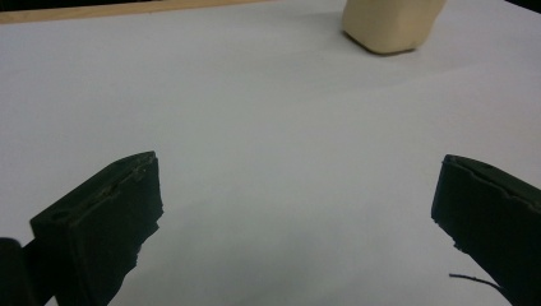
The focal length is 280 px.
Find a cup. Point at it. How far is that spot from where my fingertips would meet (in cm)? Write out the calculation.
Where the fingertips would meet: pixel (295, 169), depth: about 11.2 cm
Cup: pixel (389, 24), depth: about 28.1 cm
Ahead = object depth - fingertip depth = 28.1 - 11.2 = 16.9 cm
Right of the fingertips: about 11.3 cm
Down from the fingertips: about -13.8 cm
Straight-line distance = sqrt(ahead^2 + right^2 + down^2) = sqrt(16.9^2 + 11.3^2 + (-13.8)^2) = 24.6 cm
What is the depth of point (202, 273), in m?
0.134
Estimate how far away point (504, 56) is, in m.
0.340
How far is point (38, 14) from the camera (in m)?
0.338
